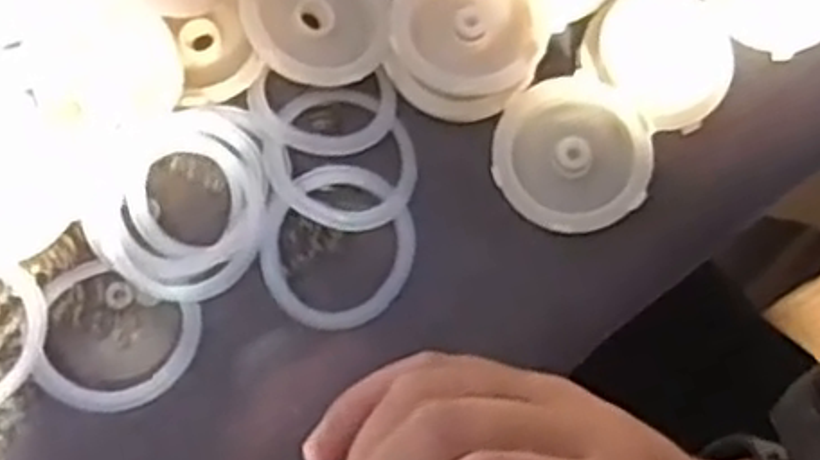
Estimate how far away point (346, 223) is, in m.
0.366
